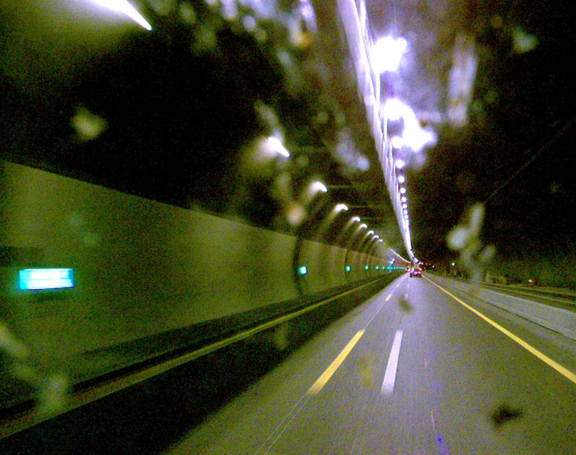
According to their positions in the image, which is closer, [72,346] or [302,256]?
[72,346]

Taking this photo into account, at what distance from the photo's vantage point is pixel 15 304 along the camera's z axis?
886cm

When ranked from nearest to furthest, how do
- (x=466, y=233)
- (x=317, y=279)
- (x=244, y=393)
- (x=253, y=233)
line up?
(x=244, y=393) < (x=253, y=233) < (x=317, y=279) < (x=466, y=233)

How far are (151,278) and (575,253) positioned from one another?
91.8 feet

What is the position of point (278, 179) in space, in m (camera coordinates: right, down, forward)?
(-0.17, -1.71, 19.36)

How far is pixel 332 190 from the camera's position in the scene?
88.1 ft

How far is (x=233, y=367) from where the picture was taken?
845 cm

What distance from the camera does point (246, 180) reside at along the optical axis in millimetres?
17226

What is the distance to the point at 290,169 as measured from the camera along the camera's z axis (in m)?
19.8

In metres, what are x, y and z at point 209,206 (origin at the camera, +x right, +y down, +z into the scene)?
(-2.03, -0.56, 15.61)

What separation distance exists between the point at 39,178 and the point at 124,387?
12.3 ft

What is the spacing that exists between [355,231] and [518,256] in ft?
57.1

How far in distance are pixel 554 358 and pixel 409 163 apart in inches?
951

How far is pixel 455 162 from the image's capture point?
31.4 m

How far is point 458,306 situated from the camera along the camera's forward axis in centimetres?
1856

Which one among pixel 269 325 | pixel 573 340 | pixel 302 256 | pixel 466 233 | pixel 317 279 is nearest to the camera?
pixel 573 340

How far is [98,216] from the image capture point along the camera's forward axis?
10987mm

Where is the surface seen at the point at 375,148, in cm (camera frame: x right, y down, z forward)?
(264, -228, 1511)

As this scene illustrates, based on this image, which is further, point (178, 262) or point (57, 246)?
point (178, 262)

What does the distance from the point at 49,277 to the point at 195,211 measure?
5580 millimetres

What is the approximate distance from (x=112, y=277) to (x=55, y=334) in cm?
215

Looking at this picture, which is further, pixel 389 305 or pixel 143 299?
pixel 389 305

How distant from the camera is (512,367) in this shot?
6905 millimetres
